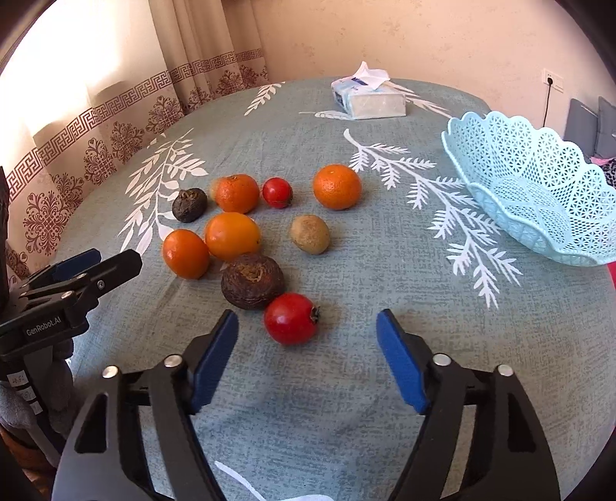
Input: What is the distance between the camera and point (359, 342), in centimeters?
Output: About 12.1 centimeters
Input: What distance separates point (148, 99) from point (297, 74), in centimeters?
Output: About 76.8 centimeters
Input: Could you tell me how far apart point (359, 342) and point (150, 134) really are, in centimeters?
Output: About 73.7 centimeters
